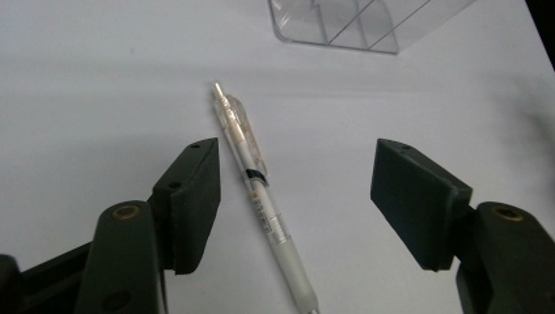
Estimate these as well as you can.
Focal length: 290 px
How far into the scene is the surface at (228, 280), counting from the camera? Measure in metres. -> Approximately 0.15 metres.
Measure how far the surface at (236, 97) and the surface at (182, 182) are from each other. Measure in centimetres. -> Just about 11 centimetres.
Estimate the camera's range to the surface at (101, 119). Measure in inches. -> Roughly 5 inches.
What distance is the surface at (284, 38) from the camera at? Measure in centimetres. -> Somewhere near 20 centimetres.
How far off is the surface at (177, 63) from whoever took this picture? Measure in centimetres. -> It's about 16 centimetres away.
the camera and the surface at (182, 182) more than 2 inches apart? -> yes
